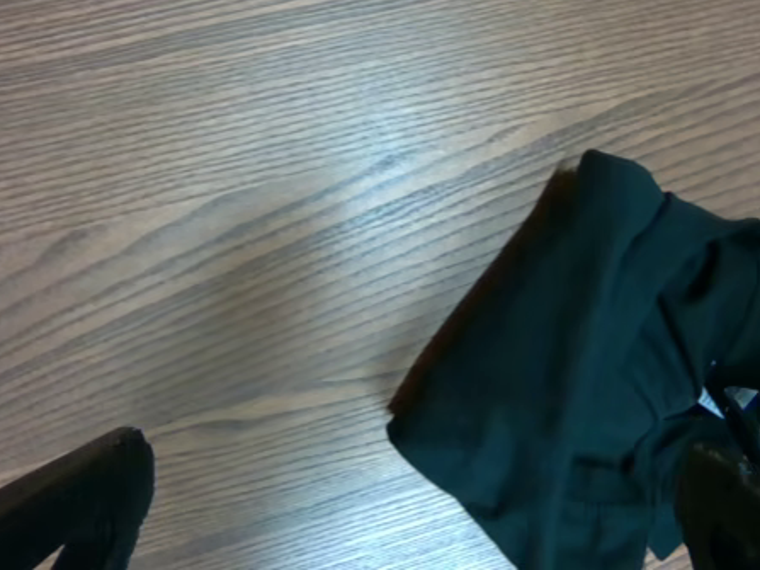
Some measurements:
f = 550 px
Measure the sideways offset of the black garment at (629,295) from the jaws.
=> 108 mm to the right
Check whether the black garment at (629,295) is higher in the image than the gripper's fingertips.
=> yes
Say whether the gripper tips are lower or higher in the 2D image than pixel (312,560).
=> higher
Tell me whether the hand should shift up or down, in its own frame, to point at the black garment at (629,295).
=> down
